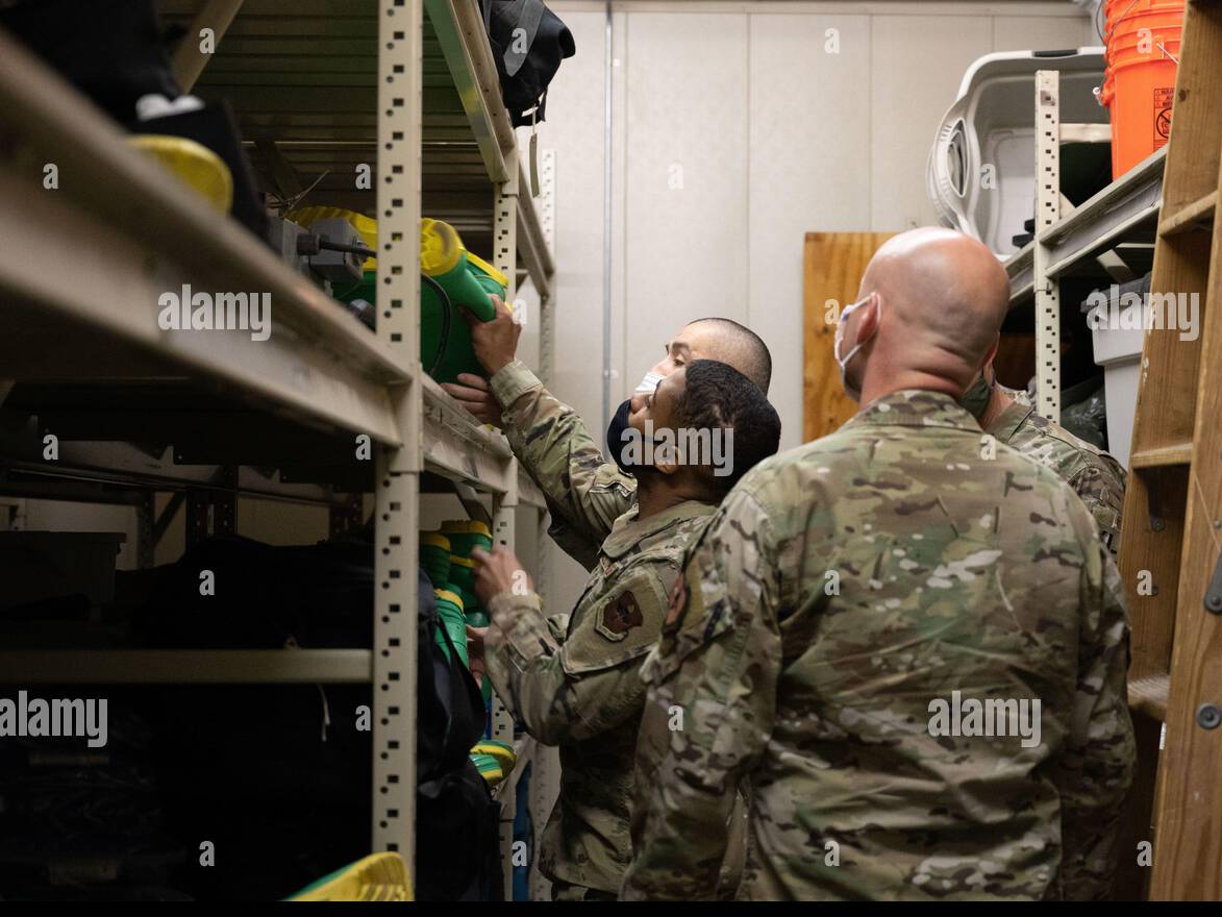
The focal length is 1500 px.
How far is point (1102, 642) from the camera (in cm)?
169.1
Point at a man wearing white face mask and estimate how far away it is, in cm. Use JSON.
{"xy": [892, 640], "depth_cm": 159.8}
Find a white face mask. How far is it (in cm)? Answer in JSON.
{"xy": [848, 356], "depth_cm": 175.3}
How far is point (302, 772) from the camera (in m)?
1.76
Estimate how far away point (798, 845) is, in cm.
161.3
